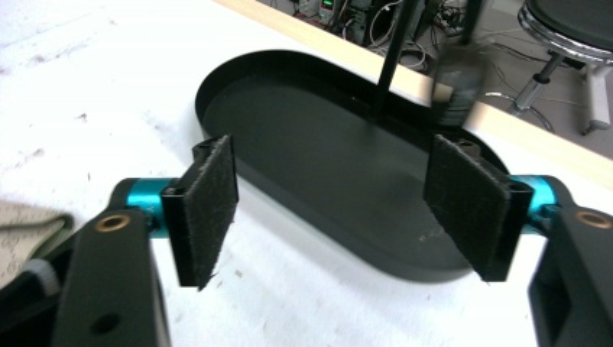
the surface at (97, 330) z-depth - 4.7 cm.
the thin upright post at pixel (391, 61) depth (from camera) - 27.0 cm.
viewer distance to the surface at (506, 295) - 22.6 cm.
measured depth of the surface at (299, 180) - 27.3 cm.
the surface at (592, 114) depth from viewpoint - 118.8 cm.
farther of the surface at (612, 155) and the surface at (236, 135) - The surface at (612, 155).
the surface at (326, 119) distance to camera - 31.9 cm.
point-to-point distance the surface at (326, 119)–the thin upright post at pixel (391, 61) - 8.3 cm.
